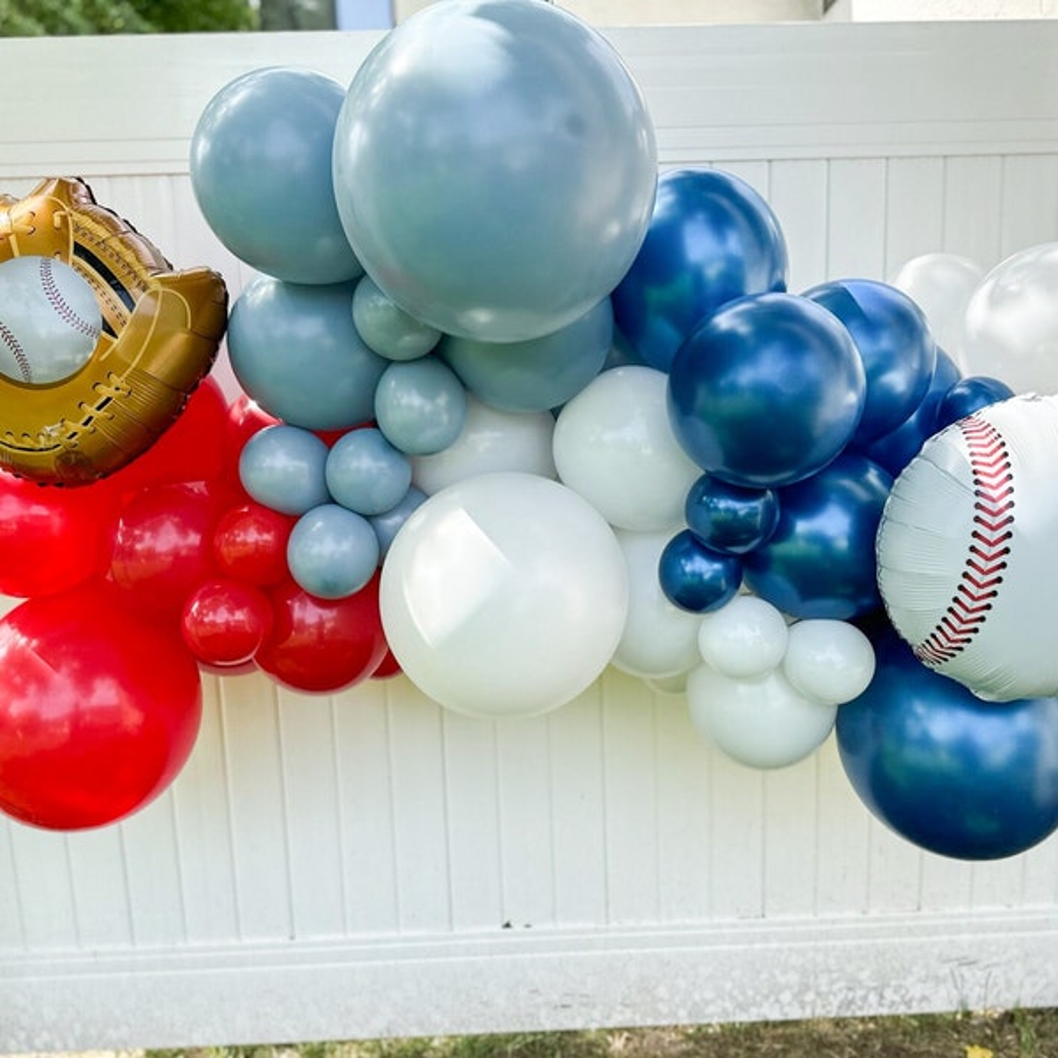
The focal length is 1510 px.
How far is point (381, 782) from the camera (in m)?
2.491
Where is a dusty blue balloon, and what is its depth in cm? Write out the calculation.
Position in the image: (274, 173)
Opposite edges: (253, 71), (297, 281)
Apparent span = √((297 − 253)² + (281 − 71)²) = 215 px
Physical span ≈ 25.6 cm
Depth = focal length × physical span / apparent span = 1510 × 25.6 / 215 = 179.8 cm
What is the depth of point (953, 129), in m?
2.329
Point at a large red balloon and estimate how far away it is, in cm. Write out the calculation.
Position in the image: (323, 639)
Opposite edges: (258, 655), (381, 625)
Apparent span = √((381 − 258)² + (655 − 625)²) = 127 px
Physical span ≈ 16.6 cm
Depth = focal length × physical span / apparent span = 1510 × 16.6 / 127 = 197.4 cm
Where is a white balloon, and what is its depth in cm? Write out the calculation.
Position in the image: (503, 595)
Opposite edges: (401, 663), (609, 526)
Apparent span = √((609 − 401)² + (663 − 526)²) = 249 px
Physical span ≈ 30.5 cm
Depth = focal length × physical span / apparent span = 1510 × 30.5 / 249 = 185.0 cm
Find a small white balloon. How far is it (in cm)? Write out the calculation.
Position in the image: (625, 450)
Opposite edges: (598, 376), (653, 529)
Apparent span = √((653 − 598)² + (529 − 376)²) = 163 px
Physical span ≈ 20.8 cm
Depth = focal length × physical span / apparent span = 1510 × 20.8 / 163 = 192.7 cm
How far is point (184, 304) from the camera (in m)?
1.919
